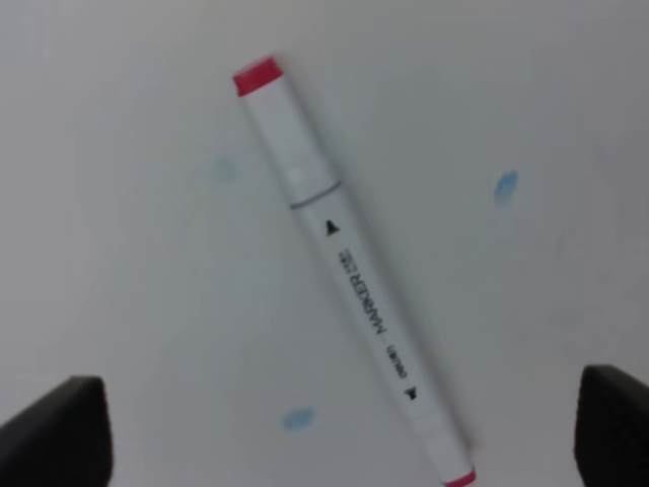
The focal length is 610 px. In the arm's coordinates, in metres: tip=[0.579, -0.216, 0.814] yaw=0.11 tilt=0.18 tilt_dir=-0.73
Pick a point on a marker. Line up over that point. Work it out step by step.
Marker: at (349, 269)
Where the gripper would land: (308, 223)
Offset right in the picture ≈ 0.013 m
Offset up in the picture ≈ -0.017 m
Picture right, in the arm's axes = (cos(yaw), sin(yaw)) = (cos(0.11), sin(0.11)) = (0.994, 0.110)
Picture up, in the arm's axes = (-sin(yaw), cos(yaw)) = (-0.110, 0.994)
Move = offset right × picture right + offset up × picture up = 0.013 × (0.994, 0.110) + (-0.017) × (-0.110, 0.994) = (0.015, -0.015) m
Goal = tip + move = (0.579, -0.216) + (0.015, -0.015) = (0.594, -0.231) m
Distance to move = √(0.015² + (-0.015)²) = 0.021 m
Already lined up (within 0.02 m)? 0.021 ≥ 0.02, so no
